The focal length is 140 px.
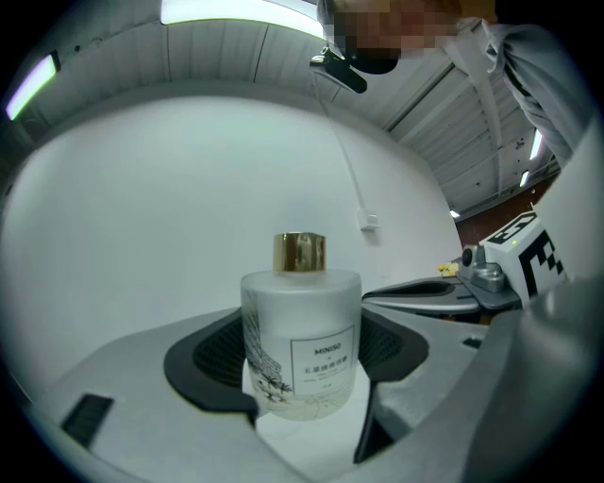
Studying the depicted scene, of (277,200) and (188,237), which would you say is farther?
(277,200)

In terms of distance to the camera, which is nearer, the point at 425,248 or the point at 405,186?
the point at 425,248

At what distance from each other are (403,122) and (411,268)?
162.5 centimetres

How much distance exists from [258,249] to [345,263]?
0.299 m

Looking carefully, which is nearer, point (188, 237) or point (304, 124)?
point (188, 237)

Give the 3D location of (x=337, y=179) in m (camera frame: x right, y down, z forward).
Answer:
(0.160, -0.271, 0.602)

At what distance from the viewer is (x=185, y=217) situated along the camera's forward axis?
351mm

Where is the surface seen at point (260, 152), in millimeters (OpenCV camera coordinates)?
(-163, -352, 508)

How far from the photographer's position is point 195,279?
321 mm

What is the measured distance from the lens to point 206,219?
373 millimetres

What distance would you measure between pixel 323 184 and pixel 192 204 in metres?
0.479

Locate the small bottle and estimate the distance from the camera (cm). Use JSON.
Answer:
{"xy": [302, 340], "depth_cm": 5.5}

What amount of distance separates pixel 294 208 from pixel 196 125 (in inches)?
23.50

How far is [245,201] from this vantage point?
430 mm

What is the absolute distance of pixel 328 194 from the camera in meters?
0.555

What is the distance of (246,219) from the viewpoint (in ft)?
1.360

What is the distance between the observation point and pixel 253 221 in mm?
420

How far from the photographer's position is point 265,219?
43.6 cm

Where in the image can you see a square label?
(323, 358)

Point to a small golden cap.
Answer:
(301, 252)
